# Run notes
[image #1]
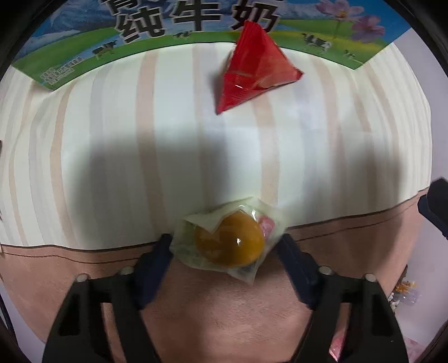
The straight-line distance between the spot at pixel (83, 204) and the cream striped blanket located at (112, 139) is 49 millimeters.
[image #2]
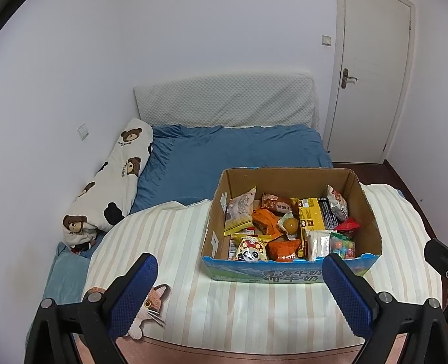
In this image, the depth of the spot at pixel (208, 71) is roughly 1445 millimeters.
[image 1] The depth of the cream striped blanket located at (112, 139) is 90 millimeters.
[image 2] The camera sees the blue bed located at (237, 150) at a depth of 1356 millimeters.
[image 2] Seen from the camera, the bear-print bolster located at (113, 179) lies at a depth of 1065 millimeters.
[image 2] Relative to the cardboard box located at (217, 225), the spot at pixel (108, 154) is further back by 795 millimeters.
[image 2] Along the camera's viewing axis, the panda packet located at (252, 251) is 383 millimeters out.
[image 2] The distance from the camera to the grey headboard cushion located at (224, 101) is 1535 millimeters.
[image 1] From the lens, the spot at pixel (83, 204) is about 89 millimeters away.
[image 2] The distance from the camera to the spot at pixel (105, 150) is 1191 millimeters.
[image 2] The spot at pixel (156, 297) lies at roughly 346 millimeters from the camera.
